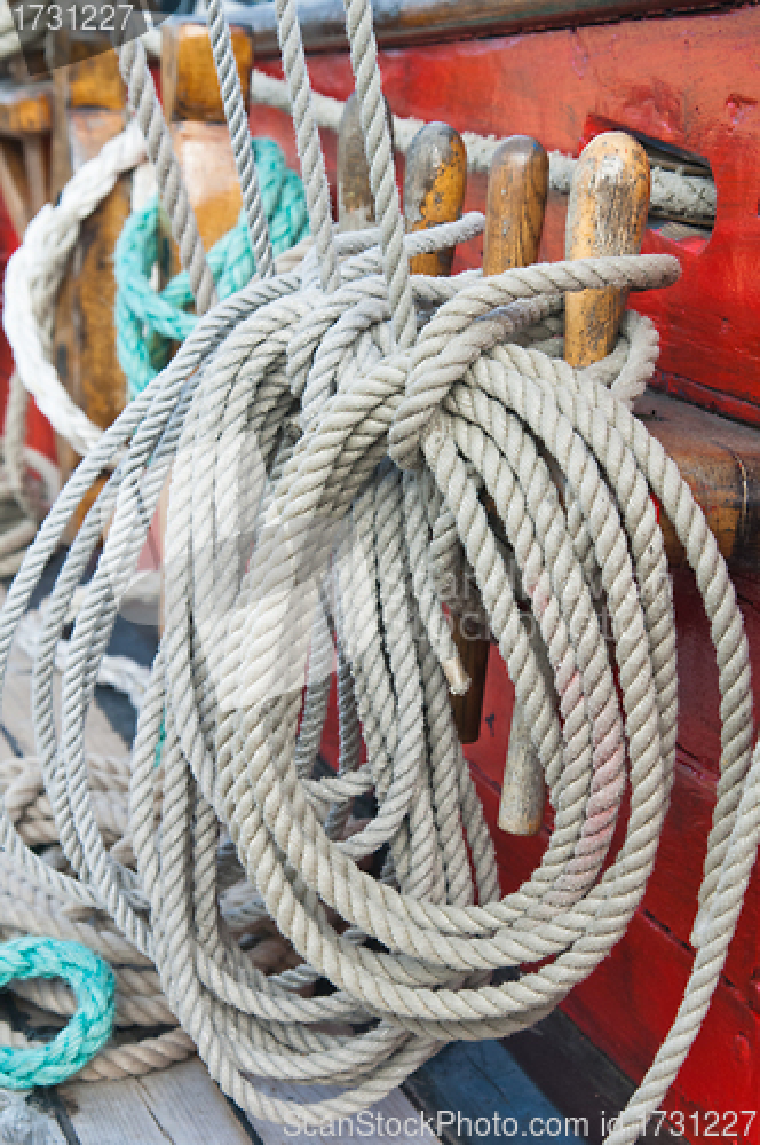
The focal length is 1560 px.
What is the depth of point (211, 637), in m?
0.950
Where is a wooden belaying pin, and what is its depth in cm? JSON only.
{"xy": [507, 253], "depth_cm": 93.1}
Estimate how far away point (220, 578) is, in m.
0.953
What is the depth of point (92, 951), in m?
1.119
